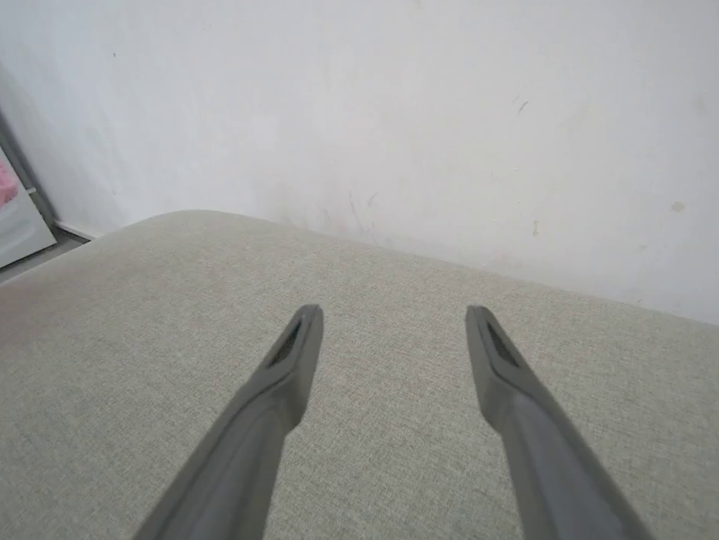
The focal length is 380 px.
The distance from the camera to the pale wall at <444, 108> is 40.0 cm.
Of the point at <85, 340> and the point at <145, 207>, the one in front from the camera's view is the point at <85, 340>.
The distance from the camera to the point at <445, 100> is 39.5 cm.
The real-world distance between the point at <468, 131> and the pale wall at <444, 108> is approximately 3.7 cm.
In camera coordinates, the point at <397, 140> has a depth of 45.9 cm.
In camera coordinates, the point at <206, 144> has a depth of 71.5 cm.
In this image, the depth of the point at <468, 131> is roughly 39.8 cm.
